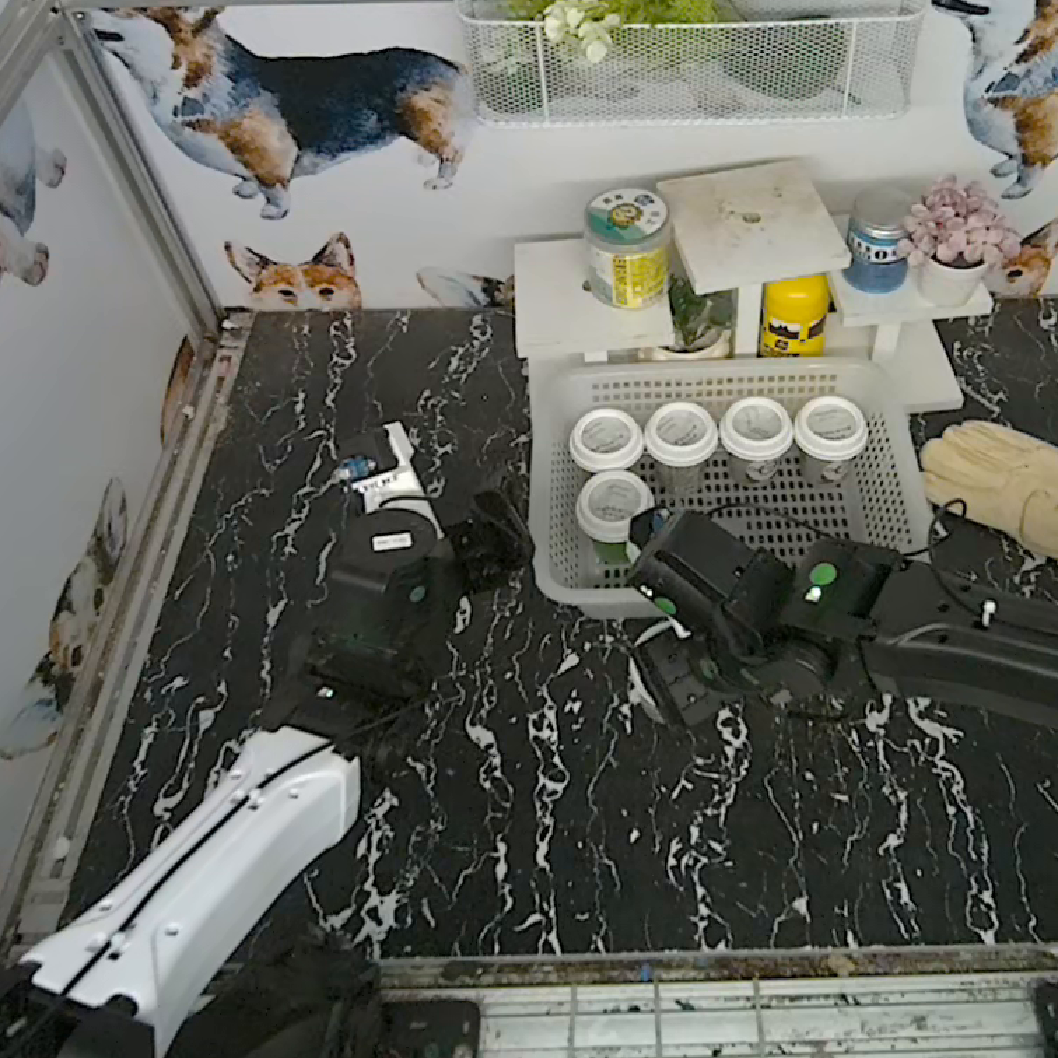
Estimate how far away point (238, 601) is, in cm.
99.8
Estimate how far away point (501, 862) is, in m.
0.845
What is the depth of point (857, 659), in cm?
56.7
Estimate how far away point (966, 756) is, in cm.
89.9
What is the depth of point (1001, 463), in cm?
109.0
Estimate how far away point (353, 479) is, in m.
0.706
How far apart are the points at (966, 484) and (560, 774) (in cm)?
49.4
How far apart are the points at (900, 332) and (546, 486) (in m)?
0.425
